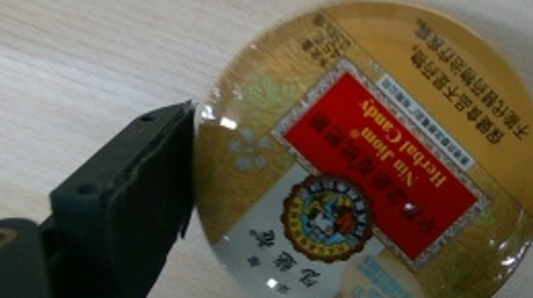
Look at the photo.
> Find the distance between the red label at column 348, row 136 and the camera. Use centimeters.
~8.7 centimeters
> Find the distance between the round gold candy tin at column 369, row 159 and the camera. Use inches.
~3.4 inches
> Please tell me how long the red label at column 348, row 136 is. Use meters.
~0.036 meters
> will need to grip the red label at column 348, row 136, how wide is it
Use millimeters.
~14 millimeters
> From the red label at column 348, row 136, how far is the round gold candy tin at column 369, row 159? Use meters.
~0.006 meters
